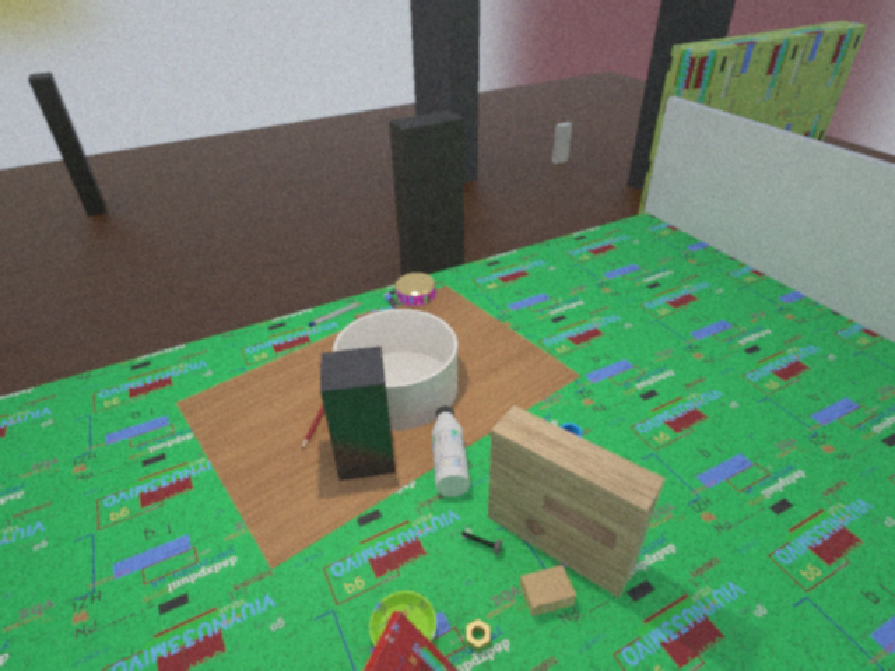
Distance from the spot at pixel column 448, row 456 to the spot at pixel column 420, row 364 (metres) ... 0.265
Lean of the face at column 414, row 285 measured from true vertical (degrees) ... 89
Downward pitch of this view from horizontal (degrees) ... 37
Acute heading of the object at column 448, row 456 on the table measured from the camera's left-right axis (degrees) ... 85
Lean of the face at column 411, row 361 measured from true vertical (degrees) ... 90
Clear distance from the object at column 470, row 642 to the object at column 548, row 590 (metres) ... 0.054
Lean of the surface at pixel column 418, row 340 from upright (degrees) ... 0
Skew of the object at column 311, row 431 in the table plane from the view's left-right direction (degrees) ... 79
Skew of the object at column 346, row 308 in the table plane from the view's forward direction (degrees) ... 51
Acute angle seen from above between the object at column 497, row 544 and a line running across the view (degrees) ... 24
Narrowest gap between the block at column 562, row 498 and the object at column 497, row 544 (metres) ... 0.025
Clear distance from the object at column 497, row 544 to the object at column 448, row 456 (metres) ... 0.062
